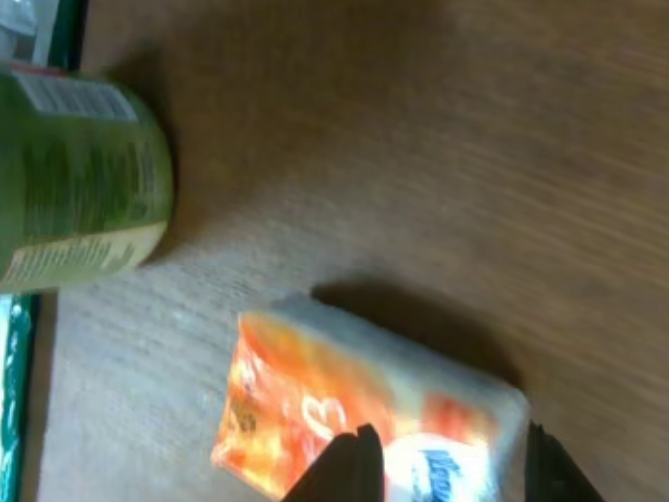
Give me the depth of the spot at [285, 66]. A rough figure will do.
Approximately 18 cm.
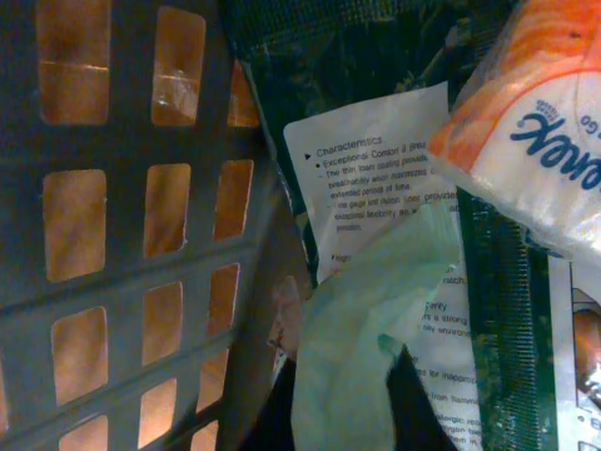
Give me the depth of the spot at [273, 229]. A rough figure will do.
Approximately 14 cm.
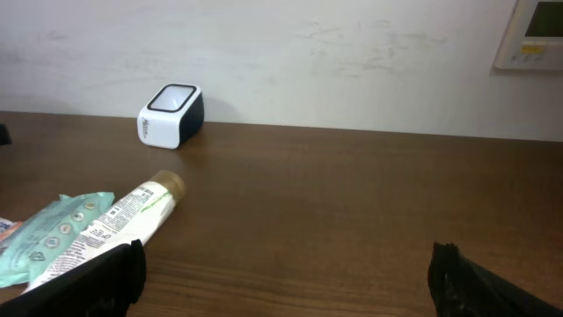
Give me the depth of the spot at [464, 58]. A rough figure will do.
Approximately 52 cm.
